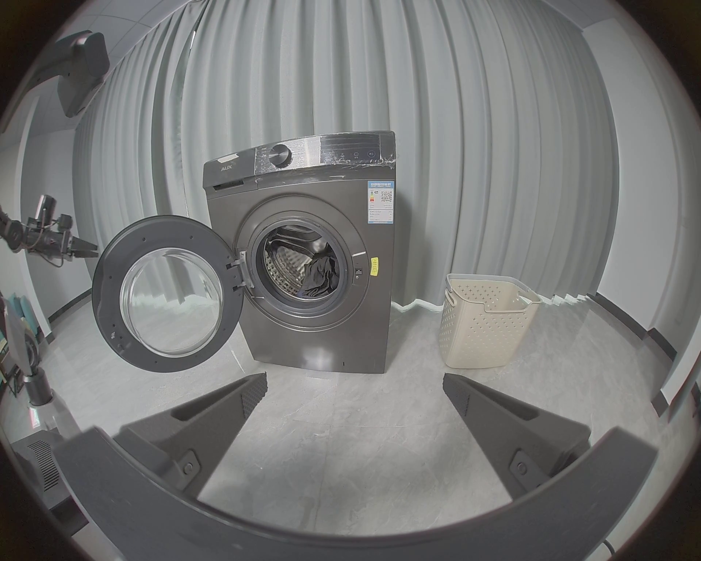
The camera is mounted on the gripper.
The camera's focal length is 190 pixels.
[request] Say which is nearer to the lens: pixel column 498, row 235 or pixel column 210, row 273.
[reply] pixel column 210, row 273
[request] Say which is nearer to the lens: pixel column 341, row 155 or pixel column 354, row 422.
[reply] pixel column 341, row 155
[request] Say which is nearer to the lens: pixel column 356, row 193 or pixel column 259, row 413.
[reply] pixel column 356, row 193
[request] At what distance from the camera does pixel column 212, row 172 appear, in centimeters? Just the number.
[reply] 45.9
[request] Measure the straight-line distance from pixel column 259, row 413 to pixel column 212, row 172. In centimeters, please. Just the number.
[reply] 83.9
